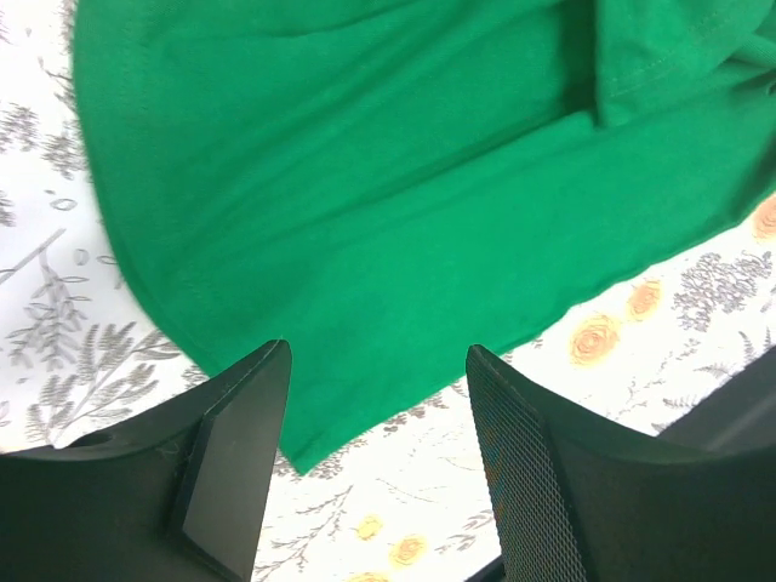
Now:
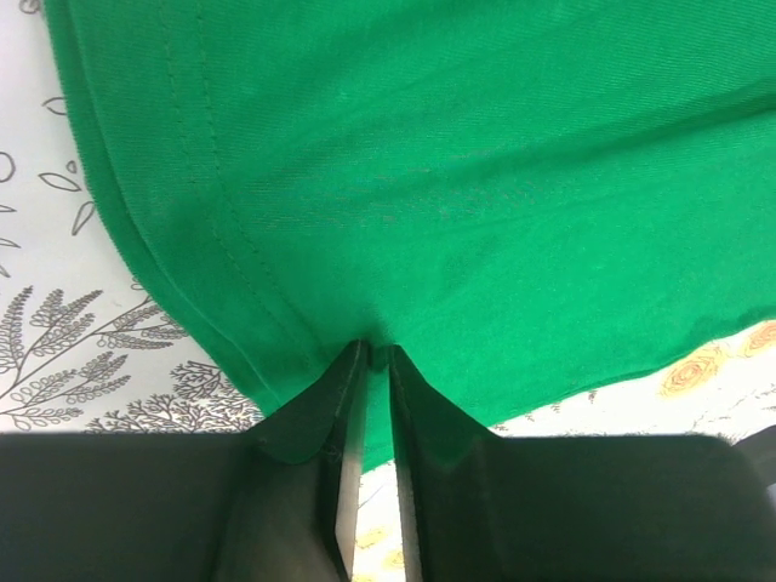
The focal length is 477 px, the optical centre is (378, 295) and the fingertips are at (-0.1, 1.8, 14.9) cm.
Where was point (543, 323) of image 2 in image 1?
[429, 309]
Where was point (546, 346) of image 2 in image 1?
[440, 328]
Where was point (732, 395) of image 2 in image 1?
[652, 359]
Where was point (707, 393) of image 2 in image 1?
[622, 359]
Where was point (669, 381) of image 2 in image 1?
[576, 350]
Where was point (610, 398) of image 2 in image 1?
[528, 367]
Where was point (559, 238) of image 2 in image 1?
[407, 246]
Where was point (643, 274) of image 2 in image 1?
[489, 262]
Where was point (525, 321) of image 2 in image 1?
[414, 310]
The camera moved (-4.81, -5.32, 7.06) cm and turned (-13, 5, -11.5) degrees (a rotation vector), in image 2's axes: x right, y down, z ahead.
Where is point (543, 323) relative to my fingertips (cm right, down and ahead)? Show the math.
Same point in image 1: (429, 309)
Lens distortion: small
With the camera's turn undone = (429, 309) rotated by (13, -5, 11.5) degrees = (395, 206)
Disparity in x = 395 - 543 = -148 px
Pixels from centre = 395 - 378 = 17 px
Depth = (focal length * move right - pixels from centre * move ahead) / disparity = (477 * (-4.81) - 17 * 7.06) / (-148) = (-2294.37 - 120.02) / (-148) = -2414.39 / (-148) = 16.3 cm
Right of the camera = (x - centre x) * depth / focal length = (543 - 378) * 16.3 / 477 = 5.6 cm
Down from the camera = (y - centre y) * depth / focal length = (323 - 295) * 16.3 / 477 = 1.0 cm
Offset = (right, down, depth) - fingertips = (5.6, 1.0, 16.3) - (-0.1, 1.8, 14.9) = (5.7, -0.8, 1.4) cm
Between the fingers? no
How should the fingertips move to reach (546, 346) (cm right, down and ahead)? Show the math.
Same point in image 1: (440, 328)
Lens distortion: small
With the camera's turn undone = (440, 328) rotated by (13, -5, 11.5) degrees = (402, 228)
Disparity in x = 402 - 546 = -144 px
Pixels from centre = 402 - 378 = 24 px
Depth = (focal length * move right - pixels from centre * move ahead) / disparity = (477 * (-4.81) - 24 * 7.06) / (-144) = (-2294.37 - 169.44) / (-144) = -2463.81 / (-144) = 17.1 cm
Right of the camera = (x - centre x) * depth / focal length = (546 - 378) * 17.1 / 477 = 6.0 cm
Down from the camera = (y - centre y) * depth / focal length = (346 - 295) * 17.1 / 477 = 1.8 cm
Offset = (right, down, depth) - fingertips = (6.0, 1.8, 17.1) - (-0.1, 1.8, 14.9) = (6.1, 0.0, 2.2) cm
Between the fingers? no
